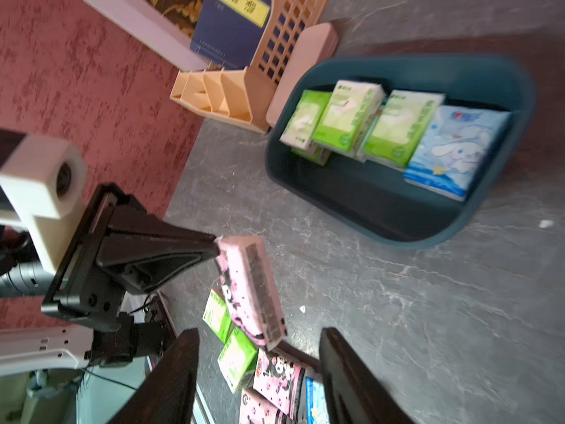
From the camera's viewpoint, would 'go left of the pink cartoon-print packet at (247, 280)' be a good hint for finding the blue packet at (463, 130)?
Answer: no
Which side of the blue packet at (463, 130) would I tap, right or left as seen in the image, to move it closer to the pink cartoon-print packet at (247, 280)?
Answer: right
